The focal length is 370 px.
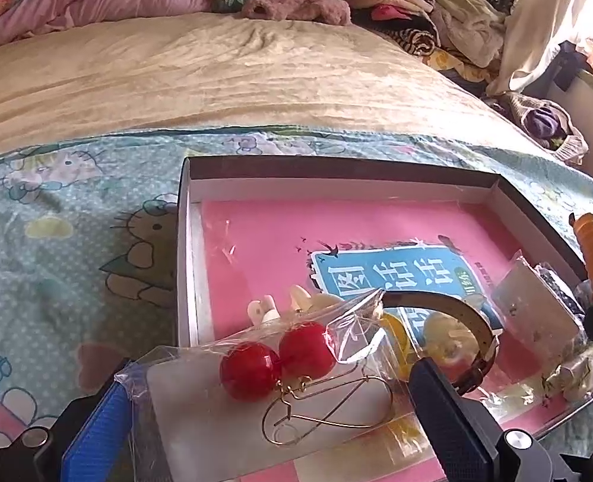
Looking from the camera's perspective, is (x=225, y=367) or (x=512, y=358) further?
(x=512, y=358)

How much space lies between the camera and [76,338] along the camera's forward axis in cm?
16.1

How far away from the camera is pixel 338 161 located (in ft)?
0.923

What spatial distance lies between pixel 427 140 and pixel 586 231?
12.76 inches

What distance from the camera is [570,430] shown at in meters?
0.167

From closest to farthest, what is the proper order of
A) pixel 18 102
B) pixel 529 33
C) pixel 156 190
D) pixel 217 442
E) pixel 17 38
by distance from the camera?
pixel 217 442, pixel 156 190, pixel 18 102, pixel 17 38, pixel 529 33

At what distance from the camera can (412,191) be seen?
31.2cm

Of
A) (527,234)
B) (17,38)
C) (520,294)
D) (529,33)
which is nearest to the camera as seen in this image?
(520,294)

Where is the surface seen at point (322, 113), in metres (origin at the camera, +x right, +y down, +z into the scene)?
(0.036, -0.169, 0.463)

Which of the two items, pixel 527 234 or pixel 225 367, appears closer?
pixel 225 367

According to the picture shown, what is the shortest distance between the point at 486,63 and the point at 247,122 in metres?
1.557

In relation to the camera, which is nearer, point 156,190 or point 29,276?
point 29,276

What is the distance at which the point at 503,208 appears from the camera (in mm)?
327

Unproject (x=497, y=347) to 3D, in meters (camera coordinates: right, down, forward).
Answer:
(0.097, 0.049, 0.152)

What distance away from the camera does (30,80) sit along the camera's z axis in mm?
483

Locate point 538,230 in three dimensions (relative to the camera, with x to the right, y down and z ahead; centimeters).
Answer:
(22.4, -1.4, 28.6)

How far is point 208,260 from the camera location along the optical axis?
0.222m

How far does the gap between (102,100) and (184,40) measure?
417mm

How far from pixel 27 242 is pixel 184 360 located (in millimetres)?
186

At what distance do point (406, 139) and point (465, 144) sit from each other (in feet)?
0.372

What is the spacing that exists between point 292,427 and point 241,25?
3.767ft

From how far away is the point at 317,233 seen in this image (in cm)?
25.8

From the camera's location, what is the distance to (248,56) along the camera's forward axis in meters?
0.644
